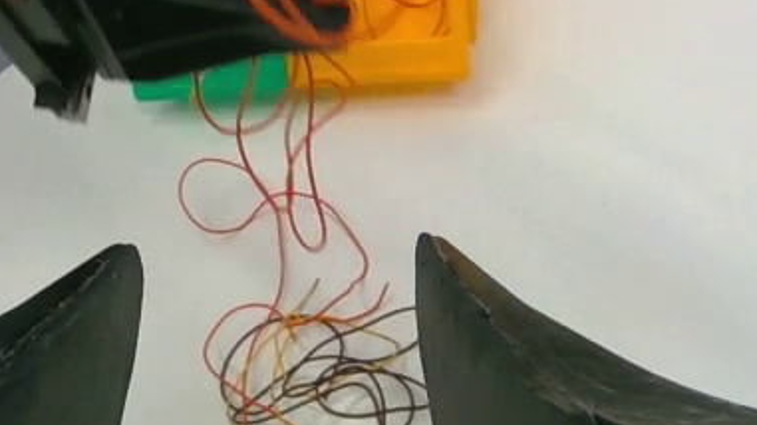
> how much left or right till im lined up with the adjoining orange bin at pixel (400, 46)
68 millimeters to the right.
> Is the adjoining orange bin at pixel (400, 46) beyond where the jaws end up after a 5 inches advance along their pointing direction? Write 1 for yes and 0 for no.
1
